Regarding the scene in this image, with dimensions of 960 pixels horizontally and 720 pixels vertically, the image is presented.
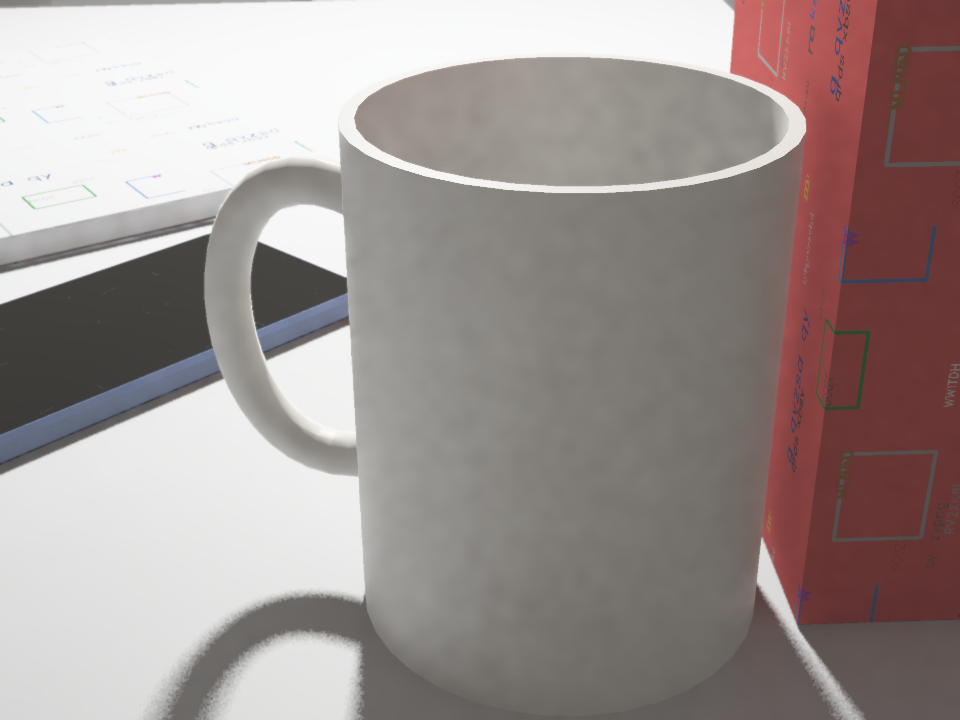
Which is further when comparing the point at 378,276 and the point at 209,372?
the point at 209,372

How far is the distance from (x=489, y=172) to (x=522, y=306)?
79 mm

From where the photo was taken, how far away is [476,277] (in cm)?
22.1

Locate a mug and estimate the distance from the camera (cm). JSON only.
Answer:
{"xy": [545, 363], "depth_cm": 22.4}

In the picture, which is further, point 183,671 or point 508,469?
point 183,671

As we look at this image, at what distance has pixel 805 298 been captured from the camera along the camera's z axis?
0.27 m

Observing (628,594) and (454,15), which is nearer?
(628,594)

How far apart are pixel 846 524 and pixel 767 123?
0.08m

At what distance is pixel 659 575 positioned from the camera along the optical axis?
0.25 meters

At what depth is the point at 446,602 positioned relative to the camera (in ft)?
0.84

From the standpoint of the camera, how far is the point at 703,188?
0.703ft

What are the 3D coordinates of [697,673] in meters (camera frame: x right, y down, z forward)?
(0.043, 0.062, 0.266)

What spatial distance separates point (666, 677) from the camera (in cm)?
26.1

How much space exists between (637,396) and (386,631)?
0.08 metres

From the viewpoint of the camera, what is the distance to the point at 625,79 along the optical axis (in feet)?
0.93

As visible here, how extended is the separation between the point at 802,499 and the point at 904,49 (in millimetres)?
95

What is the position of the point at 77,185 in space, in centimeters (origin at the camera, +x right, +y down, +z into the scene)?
(-14.9, -6.5, 49.5)

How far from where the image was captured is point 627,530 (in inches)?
9.47
